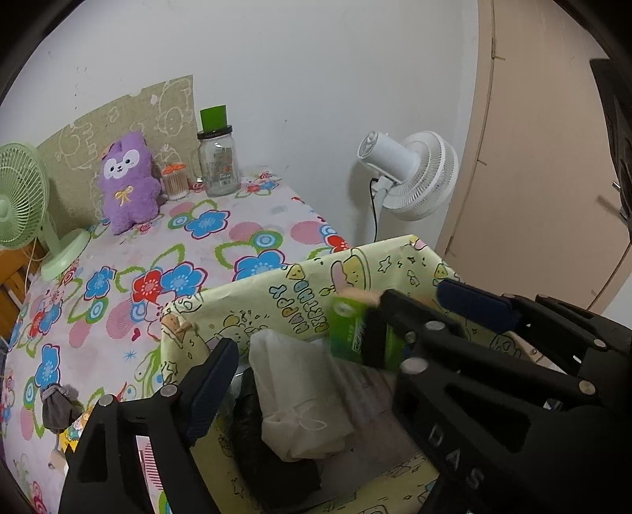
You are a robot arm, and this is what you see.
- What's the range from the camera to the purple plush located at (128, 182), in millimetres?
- The camera is 348mm from the purple plush located at (128, 182).
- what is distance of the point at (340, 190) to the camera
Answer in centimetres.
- Estimated at 77.7cm.
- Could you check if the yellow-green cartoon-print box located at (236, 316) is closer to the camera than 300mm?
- Yes
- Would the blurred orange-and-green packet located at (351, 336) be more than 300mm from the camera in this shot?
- No
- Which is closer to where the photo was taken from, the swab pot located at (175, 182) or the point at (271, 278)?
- The point at (271, 278) is the nearer one.
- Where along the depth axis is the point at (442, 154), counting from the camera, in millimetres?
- It's 512mm away.
